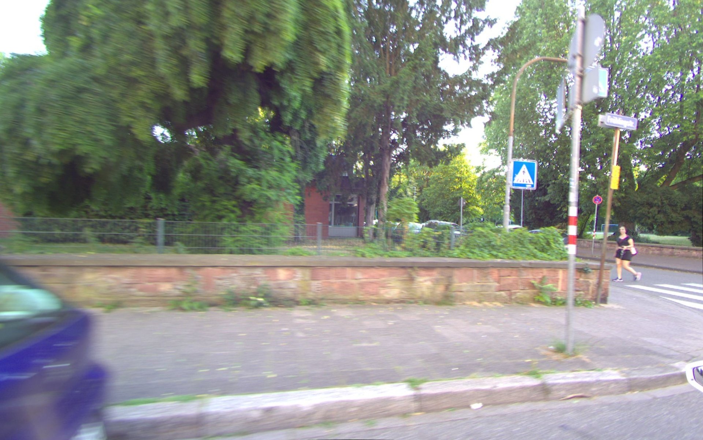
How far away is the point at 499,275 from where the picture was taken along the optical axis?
6.41 m

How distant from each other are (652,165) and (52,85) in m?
29.5

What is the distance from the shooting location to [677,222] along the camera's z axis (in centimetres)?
1957

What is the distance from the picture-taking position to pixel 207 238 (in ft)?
23.6

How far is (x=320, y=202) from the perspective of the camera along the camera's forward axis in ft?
63.0

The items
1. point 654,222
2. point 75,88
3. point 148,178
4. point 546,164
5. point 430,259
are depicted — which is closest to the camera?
point 75,88

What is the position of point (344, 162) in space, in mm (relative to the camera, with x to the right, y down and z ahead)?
(-376, -2250, 14099)

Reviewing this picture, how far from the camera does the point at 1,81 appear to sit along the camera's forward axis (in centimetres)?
519

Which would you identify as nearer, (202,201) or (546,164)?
(202,201)

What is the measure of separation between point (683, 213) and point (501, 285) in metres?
20.0

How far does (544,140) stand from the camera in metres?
22.6

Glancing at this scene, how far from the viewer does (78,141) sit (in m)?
4.54

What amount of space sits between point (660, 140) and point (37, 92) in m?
27.9

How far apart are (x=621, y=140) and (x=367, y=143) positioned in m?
16.9

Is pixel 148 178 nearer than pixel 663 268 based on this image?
Yes

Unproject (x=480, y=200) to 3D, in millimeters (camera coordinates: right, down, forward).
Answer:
(16231, -2777, 46306)

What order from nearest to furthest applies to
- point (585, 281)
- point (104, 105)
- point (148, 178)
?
1. point (104, 105)
2. point (585, 281)
3. point (148, 178)

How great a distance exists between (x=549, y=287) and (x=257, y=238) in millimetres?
5513

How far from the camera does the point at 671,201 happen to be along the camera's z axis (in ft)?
62.0

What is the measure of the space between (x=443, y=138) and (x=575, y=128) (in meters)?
7.68

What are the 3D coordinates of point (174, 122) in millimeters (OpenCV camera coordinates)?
(-3750, -1998, 7506)

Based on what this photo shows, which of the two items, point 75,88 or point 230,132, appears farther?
point 230,132

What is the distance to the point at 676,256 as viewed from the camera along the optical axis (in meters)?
16.3
